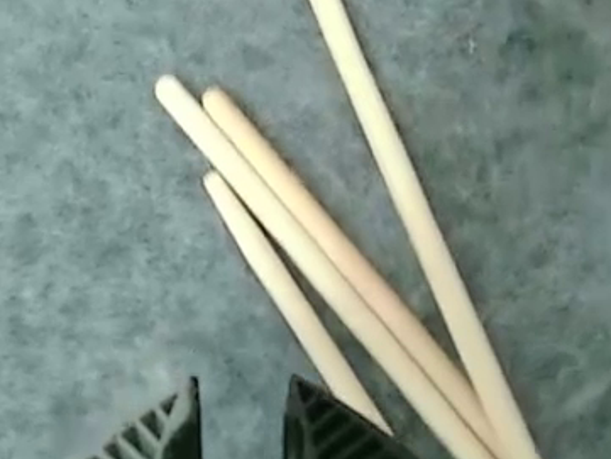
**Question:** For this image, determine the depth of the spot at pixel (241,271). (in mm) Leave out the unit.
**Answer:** 155

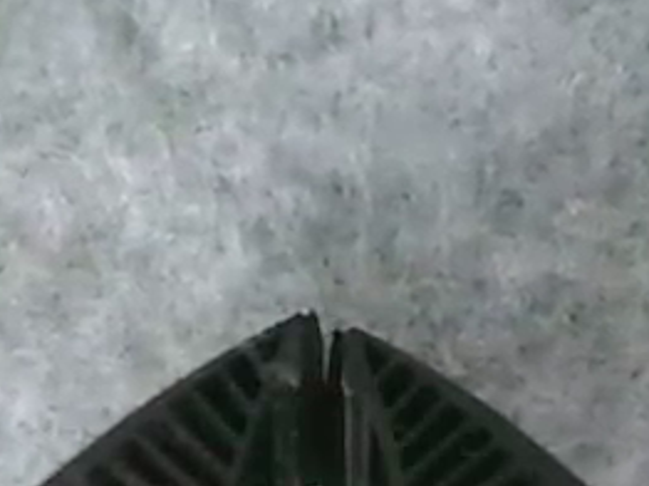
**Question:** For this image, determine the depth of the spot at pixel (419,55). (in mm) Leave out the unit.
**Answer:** 122

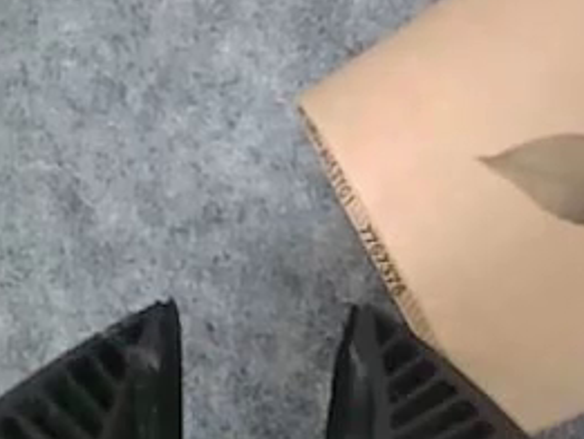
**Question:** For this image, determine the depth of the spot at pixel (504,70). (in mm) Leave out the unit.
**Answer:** 116

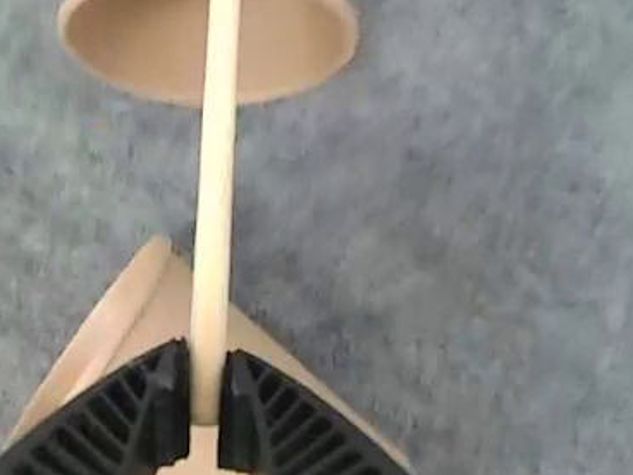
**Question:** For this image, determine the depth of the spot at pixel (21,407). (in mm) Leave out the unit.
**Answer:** 214

